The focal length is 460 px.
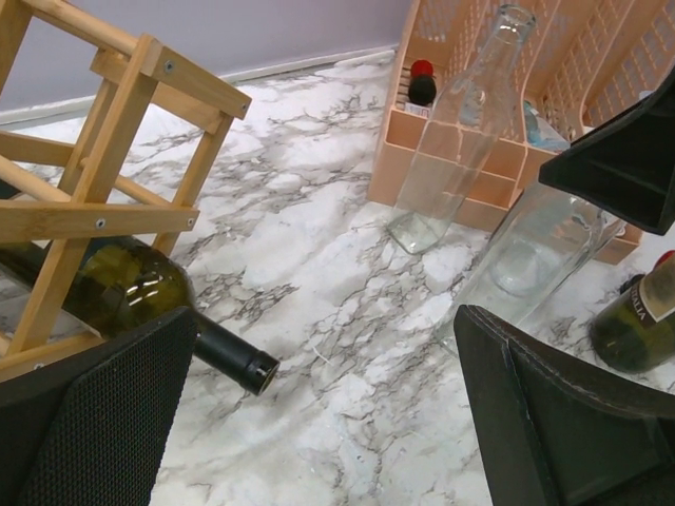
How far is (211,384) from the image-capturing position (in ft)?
1.285

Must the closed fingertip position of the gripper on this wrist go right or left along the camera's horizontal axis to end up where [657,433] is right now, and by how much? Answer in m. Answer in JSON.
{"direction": "right", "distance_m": 0.044}

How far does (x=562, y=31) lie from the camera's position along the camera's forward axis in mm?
655

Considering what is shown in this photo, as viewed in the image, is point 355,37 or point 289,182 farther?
point 355,37

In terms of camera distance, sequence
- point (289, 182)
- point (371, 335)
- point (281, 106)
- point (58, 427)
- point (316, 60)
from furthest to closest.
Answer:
1. point (316, 60)
2. point (281, 106)
3. point (289, 182)
4. point (371, 335)
5. point (58, 427)

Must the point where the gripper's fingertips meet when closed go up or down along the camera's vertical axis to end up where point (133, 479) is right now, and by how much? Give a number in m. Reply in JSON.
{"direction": "down", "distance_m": 0.032}

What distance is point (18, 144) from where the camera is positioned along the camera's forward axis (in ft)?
1.131

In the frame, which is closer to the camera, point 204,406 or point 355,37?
point 204,406

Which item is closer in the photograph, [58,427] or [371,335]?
[58,427]

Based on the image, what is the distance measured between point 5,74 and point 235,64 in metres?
0.397

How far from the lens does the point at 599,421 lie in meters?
0.067

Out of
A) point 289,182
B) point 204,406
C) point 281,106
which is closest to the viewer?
point 204,406

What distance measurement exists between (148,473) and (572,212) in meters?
0.304

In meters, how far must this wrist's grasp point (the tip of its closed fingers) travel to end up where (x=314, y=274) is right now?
0.328

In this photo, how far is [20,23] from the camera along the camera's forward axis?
0.969 feet

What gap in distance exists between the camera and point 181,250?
1.534ft

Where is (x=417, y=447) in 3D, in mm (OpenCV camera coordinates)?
(69, 168, 389)

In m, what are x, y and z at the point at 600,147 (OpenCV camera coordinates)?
(0.142, -0.057, 0.242)

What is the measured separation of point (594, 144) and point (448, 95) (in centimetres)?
16.3

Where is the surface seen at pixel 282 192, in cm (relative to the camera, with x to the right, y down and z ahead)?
(-6.4, -7.1, 53.7)

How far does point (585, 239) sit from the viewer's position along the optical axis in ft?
1.050

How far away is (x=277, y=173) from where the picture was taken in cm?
55.5

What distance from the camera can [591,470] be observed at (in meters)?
0.069

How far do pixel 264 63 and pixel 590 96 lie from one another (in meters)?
0.509

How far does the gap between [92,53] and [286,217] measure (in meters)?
0.306

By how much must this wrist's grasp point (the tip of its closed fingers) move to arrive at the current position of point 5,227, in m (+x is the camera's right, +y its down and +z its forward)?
(-0.157, -0.033, 0.074)

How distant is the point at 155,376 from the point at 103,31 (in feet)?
0.814
